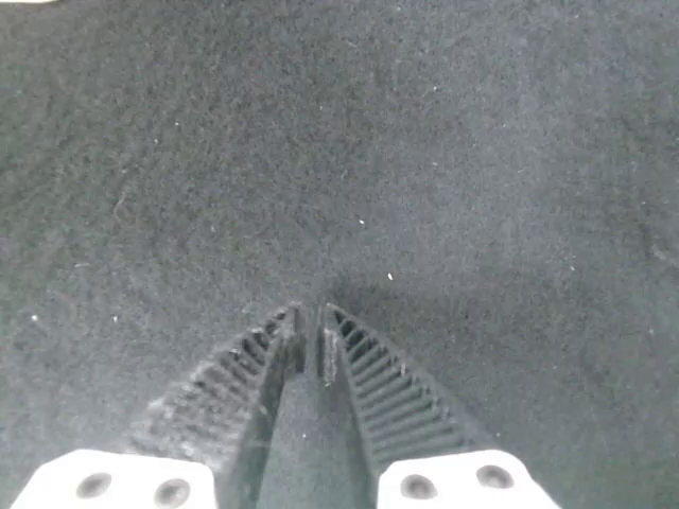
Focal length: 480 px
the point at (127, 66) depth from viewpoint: 14.1 centimetres.
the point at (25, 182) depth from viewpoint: 14.0 centimetres.
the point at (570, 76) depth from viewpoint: 14.2 centimetres.
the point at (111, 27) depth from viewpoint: 13.9 centimetres.
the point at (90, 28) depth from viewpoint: 13.9 centimetres.
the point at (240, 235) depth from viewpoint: 13.9 centimetres.
